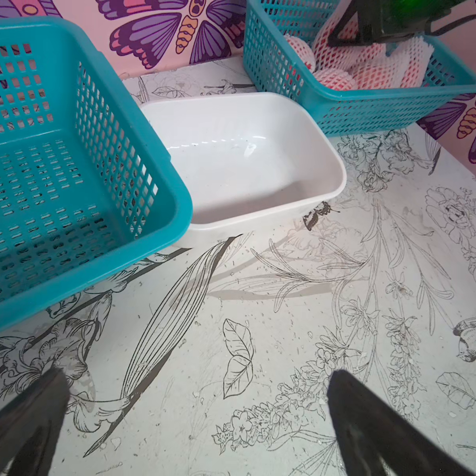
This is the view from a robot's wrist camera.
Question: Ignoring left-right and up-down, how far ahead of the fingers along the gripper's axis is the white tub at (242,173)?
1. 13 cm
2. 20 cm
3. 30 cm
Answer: 3.

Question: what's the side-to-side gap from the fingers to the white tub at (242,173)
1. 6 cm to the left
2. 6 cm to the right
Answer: 2.

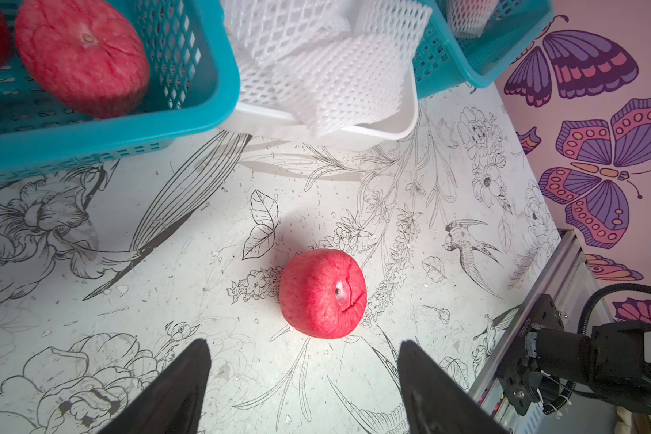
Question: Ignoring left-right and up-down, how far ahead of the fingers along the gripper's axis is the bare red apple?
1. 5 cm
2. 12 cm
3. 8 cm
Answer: 3.

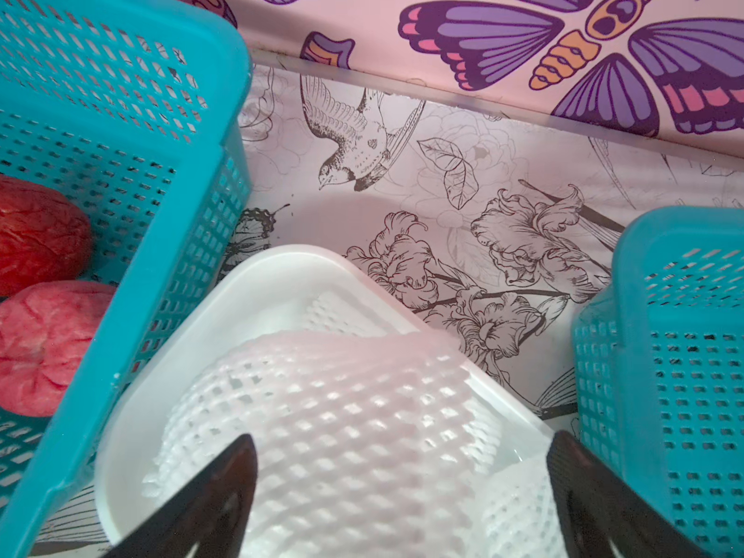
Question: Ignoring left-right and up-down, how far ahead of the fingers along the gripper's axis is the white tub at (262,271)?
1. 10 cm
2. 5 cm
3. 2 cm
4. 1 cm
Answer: 1.

